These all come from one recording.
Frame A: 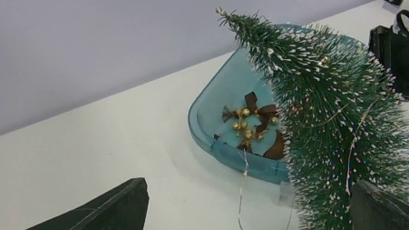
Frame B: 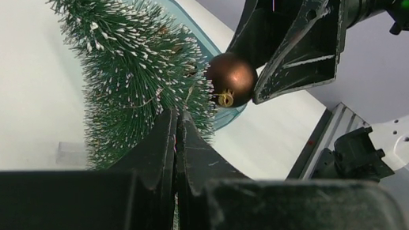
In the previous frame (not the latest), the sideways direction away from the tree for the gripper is left.
